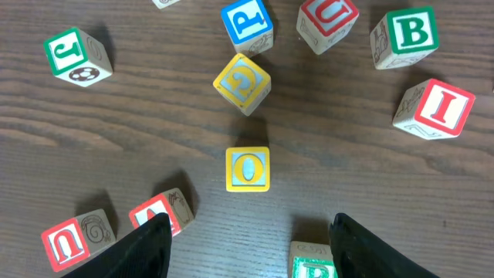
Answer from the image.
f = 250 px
Question: I'd like to know the width of the yellow block at (252, 182).
Answer: 1.1 inches

